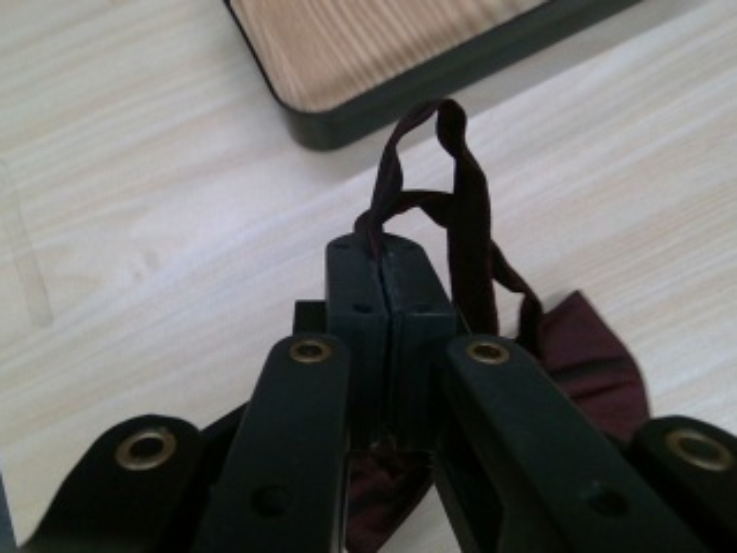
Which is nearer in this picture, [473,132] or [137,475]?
[137,475]

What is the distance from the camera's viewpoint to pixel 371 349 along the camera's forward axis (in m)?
0.09

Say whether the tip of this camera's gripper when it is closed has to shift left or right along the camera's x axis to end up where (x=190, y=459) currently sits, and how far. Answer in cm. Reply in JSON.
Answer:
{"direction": "left", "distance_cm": 2.4}

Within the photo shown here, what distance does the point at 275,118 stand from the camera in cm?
21.7

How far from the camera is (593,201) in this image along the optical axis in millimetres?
201

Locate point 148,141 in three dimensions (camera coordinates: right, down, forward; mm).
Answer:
(-99, -61, 218)

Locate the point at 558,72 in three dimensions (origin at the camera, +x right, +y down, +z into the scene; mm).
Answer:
(80, -86, 216)

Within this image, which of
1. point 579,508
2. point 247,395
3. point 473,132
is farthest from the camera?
point 473,132

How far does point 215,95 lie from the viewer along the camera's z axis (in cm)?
22.2

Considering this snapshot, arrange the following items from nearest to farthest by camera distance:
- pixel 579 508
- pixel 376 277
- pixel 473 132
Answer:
pixel 579 508, pixel 376 277, pixel 473 132

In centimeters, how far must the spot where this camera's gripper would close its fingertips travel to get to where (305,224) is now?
9.9

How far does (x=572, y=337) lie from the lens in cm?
18.6

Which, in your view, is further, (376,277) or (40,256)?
(40,256)

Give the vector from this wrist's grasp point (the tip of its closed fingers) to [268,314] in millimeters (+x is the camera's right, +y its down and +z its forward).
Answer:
(-42, 13, 83)

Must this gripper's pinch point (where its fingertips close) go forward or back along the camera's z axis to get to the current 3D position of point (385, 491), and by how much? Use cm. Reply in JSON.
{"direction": "forward", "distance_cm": 6.0}

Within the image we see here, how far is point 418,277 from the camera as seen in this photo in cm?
9.9

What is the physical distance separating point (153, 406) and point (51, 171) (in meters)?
0.12

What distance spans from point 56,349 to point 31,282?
0.108 feet

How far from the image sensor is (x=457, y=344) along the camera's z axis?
80 mm

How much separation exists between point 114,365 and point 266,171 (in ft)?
0.33

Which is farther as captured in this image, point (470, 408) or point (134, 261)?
point (134, 261)

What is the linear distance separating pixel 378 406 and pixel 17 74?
0.26 m

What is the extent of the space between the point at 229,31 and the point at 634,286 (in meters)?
0.21

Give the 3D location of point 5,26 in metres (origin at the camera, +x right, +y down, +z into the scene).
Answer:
(-0.184, -0.127, 0.240)

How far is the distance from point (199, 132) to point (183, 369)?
104 millimetres

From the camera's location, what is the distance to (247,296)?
0.649 ft

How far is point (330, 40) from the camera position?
0.21 metres
